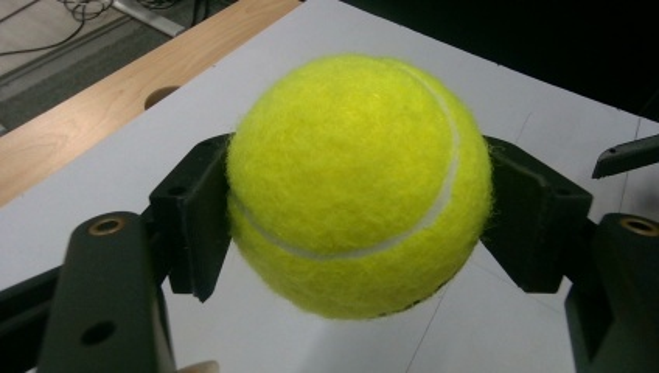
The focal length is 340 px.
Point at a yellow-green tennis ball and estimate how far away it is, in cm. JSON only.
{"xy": [358, 185], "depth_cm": 7.4}
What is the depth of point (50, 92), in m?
1.287
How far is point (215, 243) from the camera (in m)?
0.089
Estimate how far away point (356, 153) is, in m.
0.074
